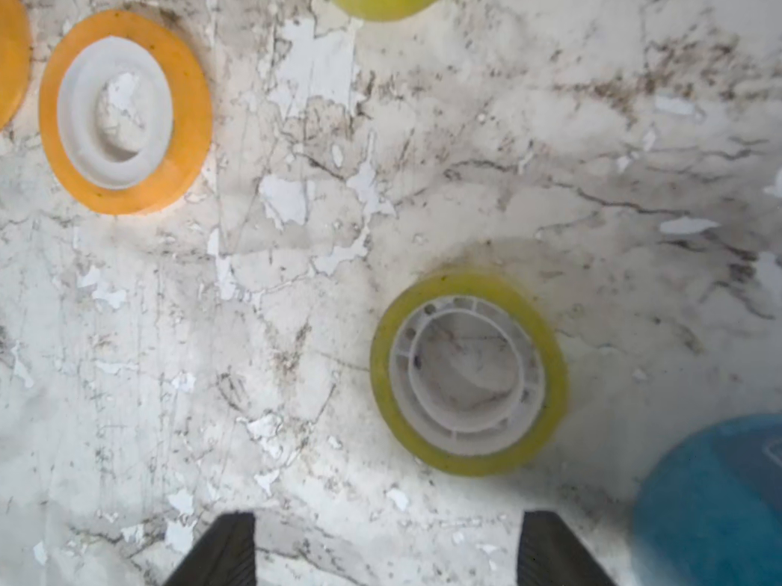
Q: Work out how much the end effector should move sideways and vertically to point at the colourless tape roll located at (465, 362). Measure in centimetres. Positive means left and up.
A: [-2.4, 0.6]
Q: Which vertical way does the arm shift, in its camera's picture, to aim straight at the marble?
A: up
Q: Could you work out how far sideways the hand has to go to line up with the marble, in centimetres? Positive means left.
A: -8.0
Q: fingertips to the colourless tape roll located at (465, 362), forward component along the gripper's pointing direction only, in centimetres?
A: 4.6
Q: Compute the depth of the marble in camera coordinates. Measure in centimetres.
A: 11.4
